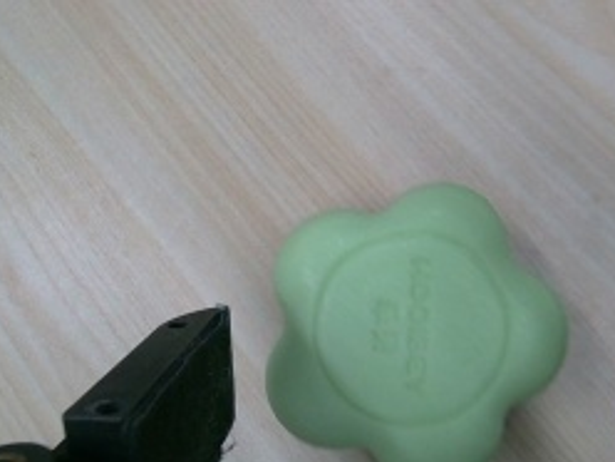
How wide does the green soap measure (millimetres)? No need to be exact. Write numbers in words.
fifty-eight millimetres
Give me the depth of the green soap. (in millimetres) No need to be exact. Write numbers in words.
one hundred eight millimetres
